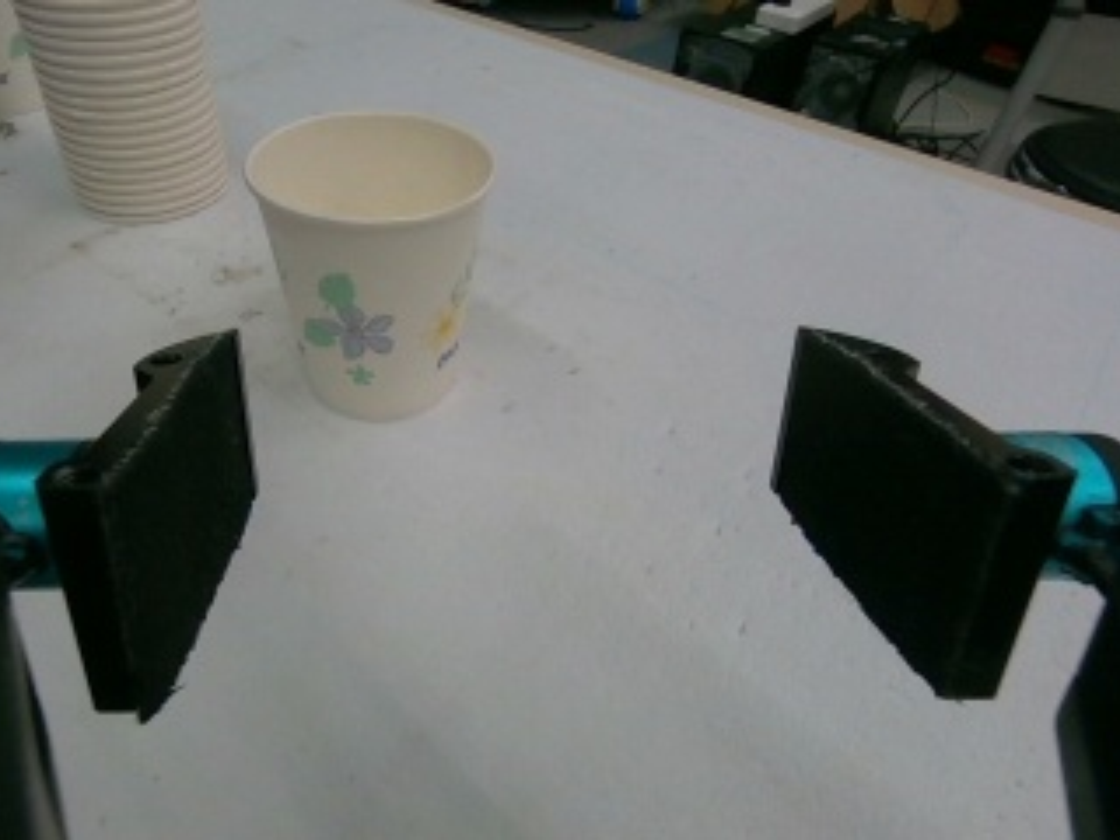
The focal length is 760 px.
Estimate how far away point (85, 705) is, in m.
0.18
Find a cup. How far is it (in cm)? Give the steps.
Pixel: (369, 183)
Opposite edges: (369, 113), (369, 418)
Apparent span = 418 - 113 = 305 px
True span ~ 9.8 cm
Depth = focal length * true span / apparent span = 760 * 9.8 / 305 = 24.4 cm
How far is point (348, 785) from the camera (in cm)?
17.2
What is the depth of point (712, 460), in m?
0.25
